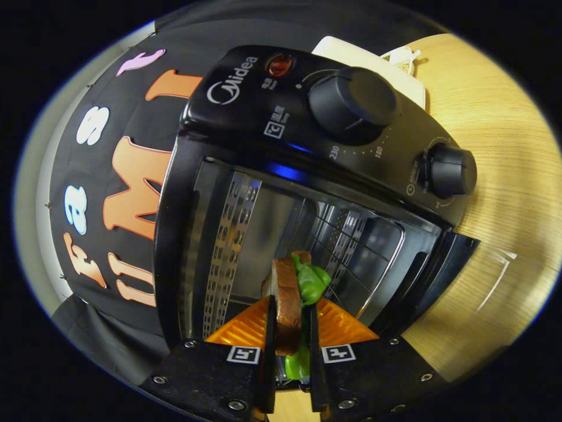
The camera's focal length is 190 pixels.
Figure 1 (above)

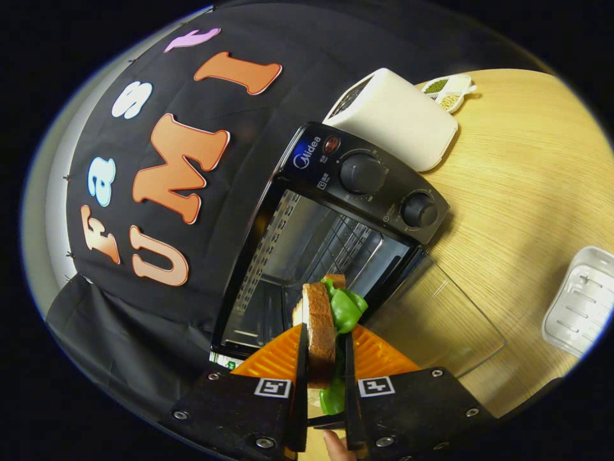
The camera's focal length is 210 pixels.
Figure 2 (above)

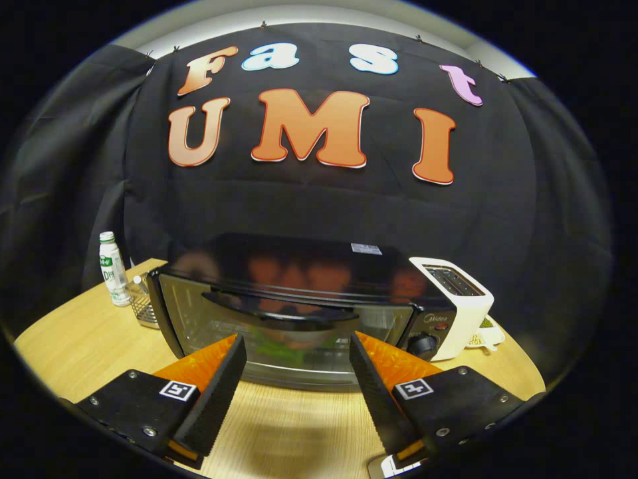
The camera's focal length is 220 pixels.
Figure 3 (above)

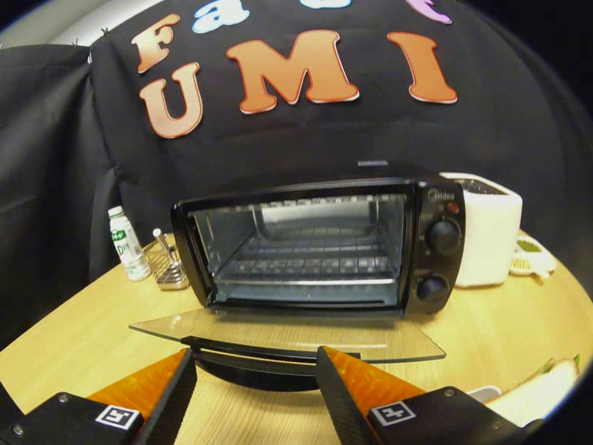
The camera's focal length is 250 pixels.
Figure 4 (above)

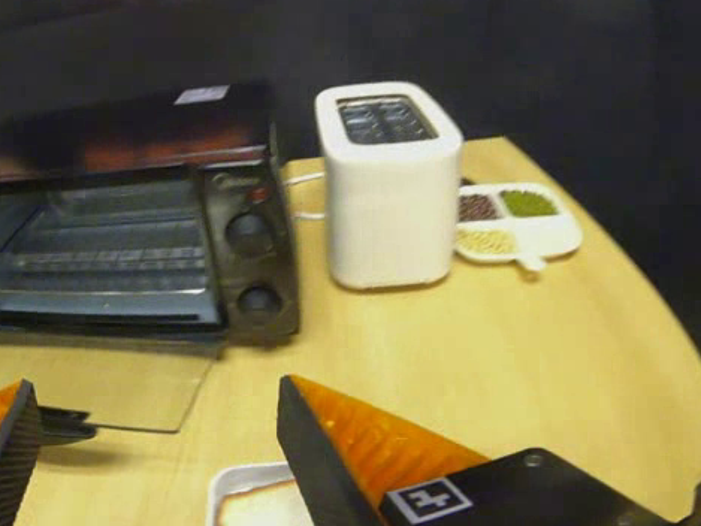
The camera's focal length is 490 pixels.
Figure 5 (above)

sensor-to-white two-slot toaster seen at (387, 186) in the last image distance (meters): 0.404
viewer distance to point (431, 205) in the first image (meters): 0.084
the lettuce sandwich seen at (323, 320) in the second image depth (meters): 0.109
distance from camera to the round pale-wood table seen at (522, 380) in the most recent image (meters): 0.380
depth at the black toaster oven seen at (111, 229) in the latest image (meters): 0.461
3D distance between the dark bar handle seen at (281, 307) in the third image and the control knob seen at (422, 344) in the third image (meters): 0.142
